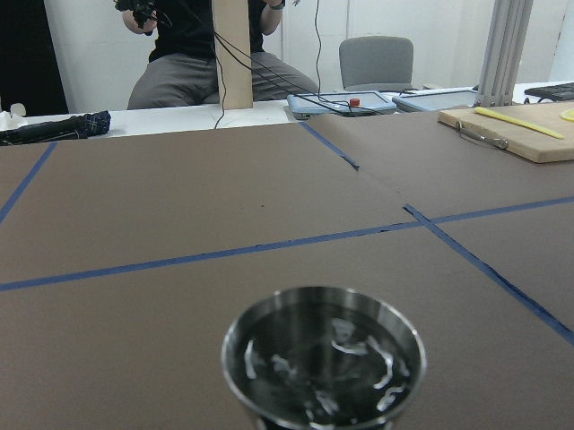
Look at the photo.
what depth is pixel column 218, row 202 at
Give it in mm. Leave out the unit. 454
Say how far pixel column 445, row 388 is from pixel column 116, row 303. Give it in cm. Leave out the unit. 22.7
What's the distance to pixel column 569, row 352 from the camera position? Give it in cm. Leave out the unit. 25.5
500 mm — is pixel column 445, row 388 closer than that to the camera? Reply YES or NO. YES
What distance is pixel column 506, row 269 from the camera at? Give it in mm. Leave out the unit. 335
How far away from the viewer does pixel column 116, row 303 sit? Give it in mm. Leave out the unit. 303
